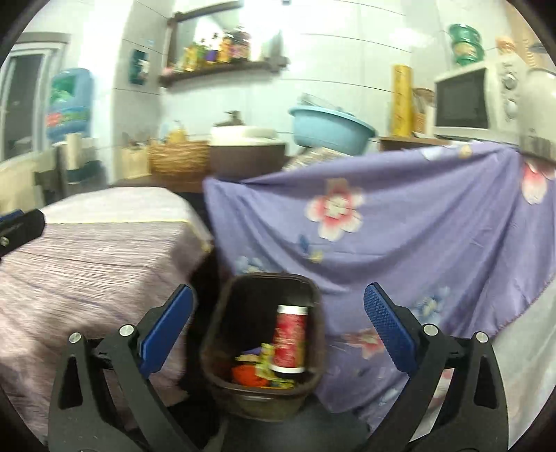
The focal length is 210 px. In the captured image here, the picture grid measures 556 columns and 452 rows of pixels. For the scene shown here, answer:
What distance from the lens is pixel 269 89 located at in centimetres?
95.3

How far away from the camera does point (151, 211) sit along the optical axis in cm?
43.9

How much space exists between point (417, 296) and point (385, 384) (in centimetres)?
24.6

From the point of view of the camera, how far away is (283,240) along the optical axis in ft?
1.96

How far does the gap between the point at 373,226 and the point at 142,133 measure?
1.23 metres

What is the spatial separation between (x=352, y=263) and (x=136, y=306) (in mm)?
439

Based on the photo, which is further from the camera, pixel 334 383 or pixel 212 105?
pixel 212 105

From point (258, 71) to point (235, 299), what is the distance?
3.549 feet

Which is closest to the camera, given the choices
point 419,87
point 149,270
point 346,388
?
point 149,270

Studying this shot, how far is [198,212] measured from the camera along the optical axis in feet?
2.44

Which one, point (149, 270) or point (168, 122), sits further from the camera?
point (168, 122)

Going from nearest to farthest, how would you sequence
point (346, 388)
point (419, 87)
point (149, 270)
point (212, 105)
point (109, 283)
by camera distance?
point (109, 283), point (149, 270), point (346, 388), point (419, 87), point (212, 105)

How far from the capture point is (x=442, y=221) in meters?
0.33

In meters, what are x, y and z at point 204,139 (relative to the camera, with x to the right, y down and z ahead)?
(-0.424, -0.488, 1.098)

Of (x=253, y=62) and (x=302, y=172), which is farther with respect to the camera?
(x=253, y=62)

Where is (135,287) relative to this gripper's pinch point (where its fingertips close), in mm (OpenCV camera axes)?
(-179, 41, 84)

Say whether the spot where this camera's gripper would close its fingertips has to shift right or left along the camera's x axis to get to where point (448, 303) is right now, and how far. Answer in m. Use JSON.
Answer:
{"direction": "right", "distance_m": 0.306}

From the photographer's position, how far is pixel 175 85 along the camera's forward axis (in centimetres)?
97.8

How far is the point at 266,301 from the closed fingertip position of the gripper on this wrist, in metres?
0.43

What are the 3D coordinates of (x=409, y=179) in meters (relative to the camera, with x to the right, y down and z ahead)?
(0.272, -0.094, 0.378)

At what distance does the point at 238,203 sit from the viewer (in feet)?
2.19

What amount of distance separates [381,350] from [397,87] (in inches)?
39.59

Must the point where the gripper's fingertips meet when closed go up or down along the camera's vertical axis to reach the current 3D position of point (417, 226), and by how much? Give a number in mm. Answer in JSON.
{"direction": "up", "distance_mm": 33}

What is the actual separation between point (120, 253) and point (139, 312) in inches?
4.88

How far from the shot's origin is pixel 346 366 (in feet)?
1.74

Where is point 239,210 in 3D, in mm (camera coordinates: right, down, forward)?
(-122, -46, 668)

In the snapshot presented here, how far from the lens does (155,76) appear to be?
90.1 cm
